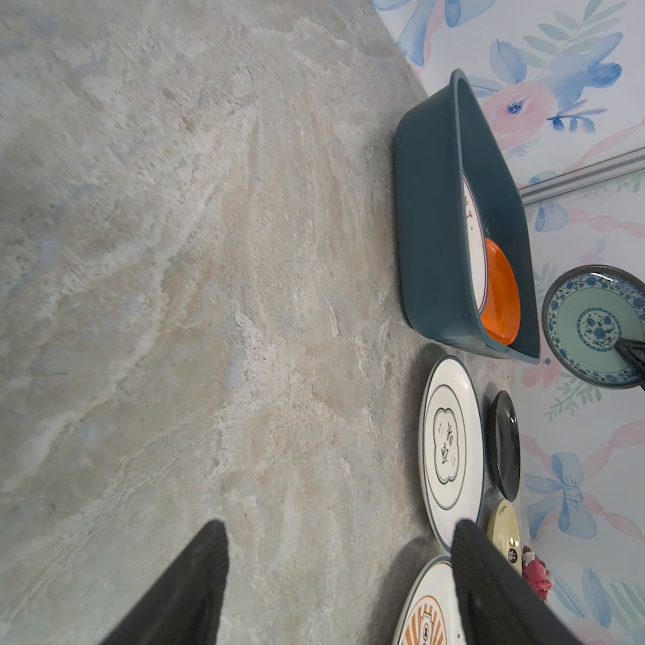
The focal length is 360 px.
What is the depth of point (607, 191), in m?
0.718
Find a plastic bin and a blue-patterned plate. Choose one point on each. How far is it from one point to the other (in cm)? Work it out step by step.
Plastic bin: at (447, 146), depth ≈ 30.4 cm
Blue-patterned plate: at (601, 307), depth ≈ 46.2 cm
Gap across the image ≈ 27.0 cm
Depth gap = 46.2 − 30.4 = 15.8 cm
Distance = √(gap across the image² + depth gap²) = √(27.0² + 15.8²) = 31.3 cm
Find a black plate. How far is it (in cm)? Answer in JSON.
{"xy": [501, 424], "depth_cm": 55.4}
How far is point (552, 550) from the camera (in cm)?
69.2
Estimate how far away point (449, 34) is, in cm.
44.9
